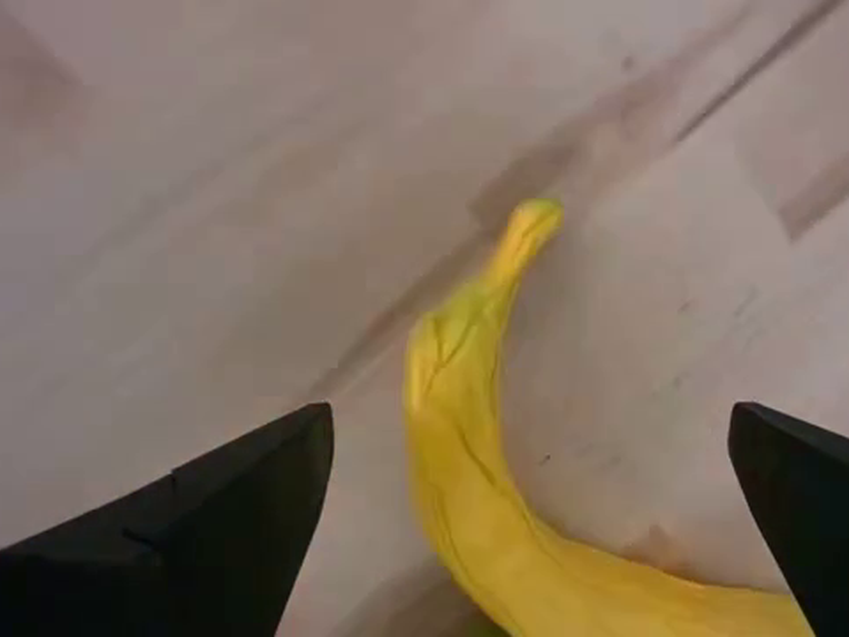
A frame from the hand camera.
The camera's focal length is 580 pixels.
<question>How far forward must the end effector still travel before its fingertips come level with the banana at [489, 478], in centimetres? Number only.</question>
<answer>1.2</answer>
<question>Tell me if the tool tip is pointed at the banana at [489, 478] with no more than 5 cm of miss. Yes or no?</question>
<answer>yes</answer>
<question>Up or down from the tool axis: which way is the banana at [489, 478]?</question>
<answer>down</answer>
